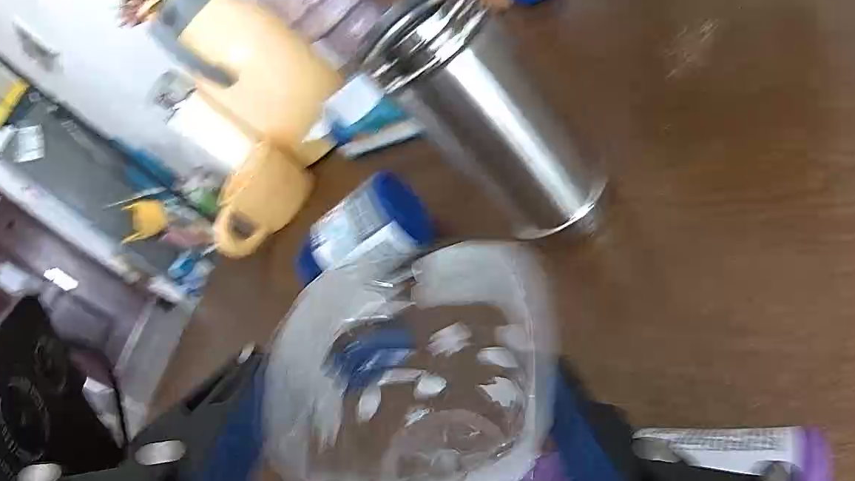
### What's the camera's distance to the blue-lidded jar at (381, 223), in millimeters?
293 mm

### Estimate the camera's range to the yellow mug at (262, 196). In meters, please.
0.510 m

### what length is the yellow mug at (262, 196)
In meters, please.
0.144 m

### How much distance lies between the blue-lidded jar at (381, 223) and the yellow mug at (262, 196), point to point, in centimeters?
26.9 cm

